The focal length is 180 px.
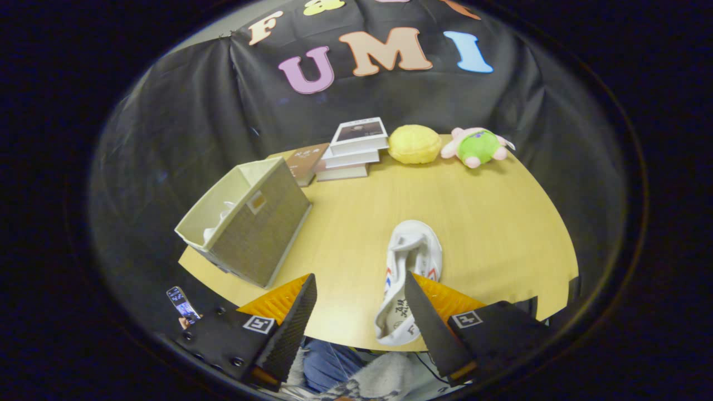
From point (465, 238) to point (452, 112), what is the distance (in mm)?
738

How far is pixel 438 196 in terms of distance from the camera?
41.8cm

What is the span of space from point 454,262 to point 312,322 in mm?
277

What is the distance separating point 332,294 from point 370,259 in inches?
4.07

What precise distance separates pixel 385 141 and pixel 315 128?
2.137ft

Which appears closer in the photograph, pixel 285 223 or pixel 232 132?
pixel 285 223

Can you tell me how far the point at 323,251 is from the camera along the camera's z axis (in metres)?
0.36

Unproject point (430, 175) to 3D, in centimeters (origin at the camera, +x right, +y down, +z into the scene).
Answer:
(20.0, -10.4, 48.7)

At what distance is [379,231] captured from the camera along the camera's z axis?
37.8 cm

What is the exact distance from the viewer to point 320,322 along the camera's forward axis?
247 millimetres

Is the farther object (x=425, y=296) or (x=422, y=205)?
(x=422, y=205)

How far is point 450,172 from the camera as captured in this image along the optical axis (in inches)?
18.96

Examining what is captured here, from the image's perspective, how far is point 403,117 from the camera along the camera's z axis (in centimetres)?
79.9

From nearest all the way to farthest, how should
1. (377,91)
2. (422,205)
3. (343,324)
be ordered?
(343,324) → (422,205) → (377,91)

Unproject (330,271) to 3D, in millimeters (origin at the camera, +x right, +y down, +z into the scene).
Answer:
(-58, 139, 324)

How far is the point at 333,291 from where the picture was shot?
291mm

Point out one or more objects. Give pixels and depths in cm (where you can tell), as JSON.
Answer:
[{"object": "yellow plush", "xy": [413, 144], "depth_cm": 47.6}, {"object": "white shoe", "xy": [410, 262], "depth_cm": 27.0}, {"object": "phone", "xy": [182, 305]}, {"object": "wooden table", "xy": [491, 222], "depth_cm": 32.0}, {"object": "brown book", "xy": [306, 161], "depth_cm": 61.5}, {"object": "open grey fabric storage box", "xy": [259, 228], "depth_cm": 30.1}]

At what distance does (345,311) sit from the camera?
10.19 inches
